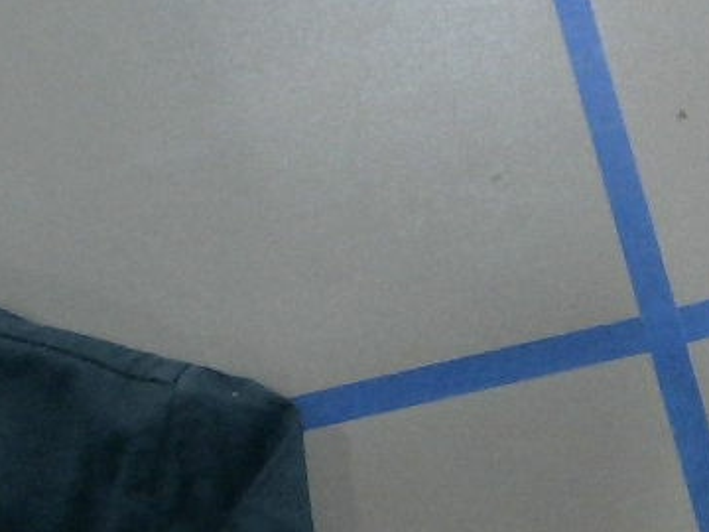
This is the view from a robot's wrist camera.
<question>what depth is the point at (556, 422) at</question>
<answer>0.247 meters</answer>
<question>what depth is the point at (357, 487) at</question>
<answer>0.248 meters</answer>
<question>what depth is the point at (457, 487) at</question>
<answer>0.246 meters</answer>
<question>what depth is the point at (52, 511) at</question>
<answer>0.248 meters</answer>
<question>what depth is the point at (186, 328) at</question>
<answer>0.258 meters</answer>
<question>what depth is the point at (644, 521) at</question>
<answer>0.242 meters</answer>
